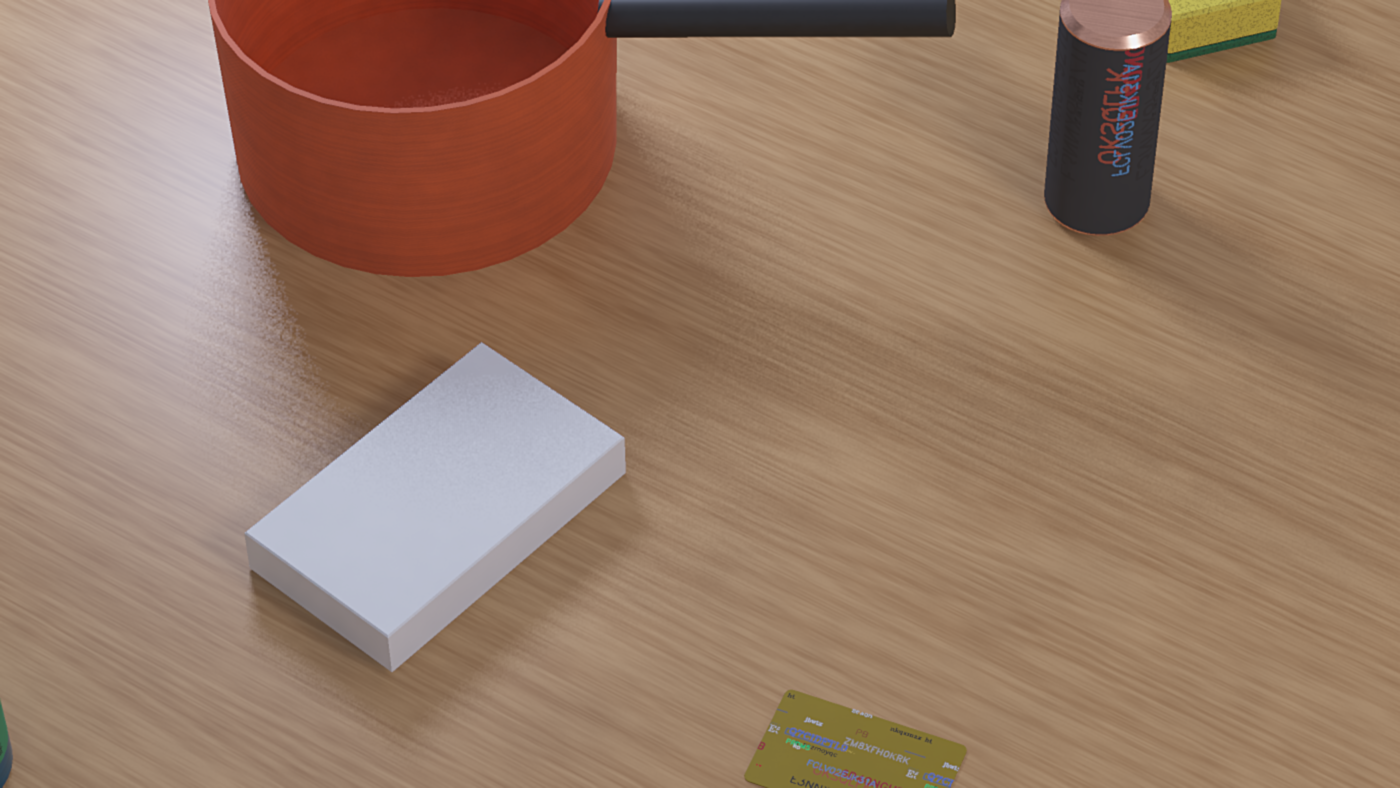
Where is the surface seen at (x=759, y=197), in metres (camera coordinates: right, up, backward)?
(0.030, 0.099, -1.883)

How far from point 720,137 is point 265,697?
1.345 ft

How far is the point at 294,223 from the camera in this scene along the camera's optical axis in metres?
1.850

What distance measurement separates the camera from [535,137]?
180.3 centimetres

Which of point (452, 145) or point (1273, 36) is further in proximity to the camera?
point (1273, 36)

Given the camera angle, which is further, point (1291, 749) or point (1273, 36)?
point (1273, 36)

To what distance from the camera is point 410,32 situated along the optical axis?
77.17 inches

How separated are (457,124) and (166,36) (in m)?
0.261

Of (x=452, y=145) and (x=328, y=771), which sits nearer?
(x=328, y=771)

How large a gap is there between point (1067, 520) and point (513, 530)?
25.8 cm

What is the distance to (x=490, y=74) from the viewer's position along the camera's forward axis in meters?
1.938

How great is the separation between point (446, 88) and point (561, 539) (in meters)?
0.305

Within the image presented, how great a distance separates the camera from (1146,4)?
5.835 feet

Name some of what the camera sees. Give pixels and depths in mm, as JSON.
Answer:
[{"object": "card", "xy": [848, 750], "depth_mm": 1654}, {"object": "can", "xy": [1106, 112], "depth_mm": 1795}]

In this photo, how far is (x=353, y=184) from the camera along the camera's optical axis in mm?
1804

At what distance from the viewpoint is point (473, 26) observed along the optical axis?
1.963 meters

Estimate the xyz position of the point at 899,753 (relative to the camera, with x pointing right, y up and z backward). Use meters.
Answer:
(0.088, -0.158, -1.653)

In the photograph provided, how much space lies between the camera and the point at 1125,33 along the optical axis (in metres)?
1.765
